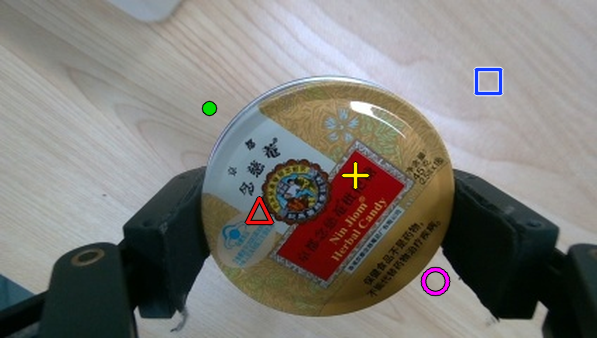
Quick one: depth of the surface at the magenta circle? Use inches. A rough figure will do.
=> 8in.
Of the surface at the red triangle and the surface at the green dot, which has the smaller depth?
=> The surface at the red triangle.
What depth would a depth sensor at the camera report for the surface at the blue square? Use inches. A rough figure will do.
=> 7in.
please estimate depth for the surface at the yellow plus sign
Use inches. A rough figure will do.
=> 3in.
